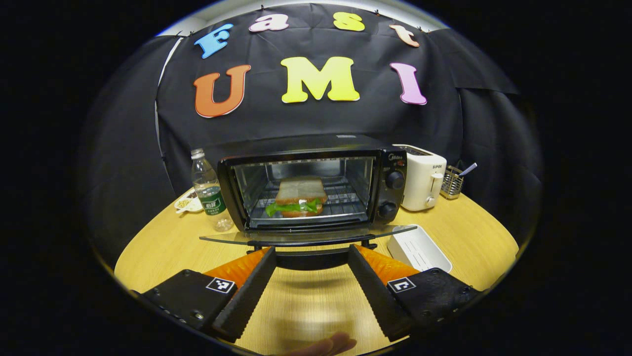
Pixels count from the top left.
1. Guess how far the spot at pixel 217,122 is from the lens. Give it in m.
Close to 0.567 meters.
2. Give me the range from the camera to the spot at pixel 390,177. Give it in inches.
Looks like 9.5 inches.
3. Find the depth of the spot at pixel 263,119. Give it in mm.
The camera is 592 millimeters from the spot at pixel 263,119.
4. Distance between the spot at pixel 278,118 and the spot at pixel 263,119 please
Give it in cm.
Roughly 6.4 centimeters in a straight line.
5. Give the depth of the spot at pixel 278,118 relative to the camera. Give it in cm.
I'd estimate 59.6 centimeters.
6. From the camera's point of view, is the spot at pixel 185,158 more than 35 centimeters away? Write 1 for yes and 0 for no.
1
